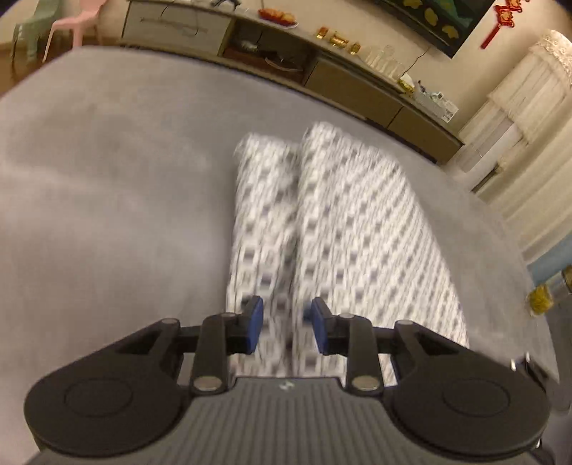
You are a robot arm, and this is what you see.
What's the depth to the surface at column 233, row 47?
1.26 metres
How far into the scene is the surface at column 331, row 90, counting from the camera?
1.41 metres
the depth at the surface at column 301, row 15?
1.29 metres
Between the surface at column 92, row 102 and the surface at column 458, row 161, what's closest to the camera?
the surface at column 92, row 102
Relative to the camera, is the surface at column 219, row 158 nearer than the surface at column 340, row 71? Answer yes or no.
yes
What is the true 3D distance from the surface at column 458, row 161 to the surface at column 331, row 90?
1.23 metres
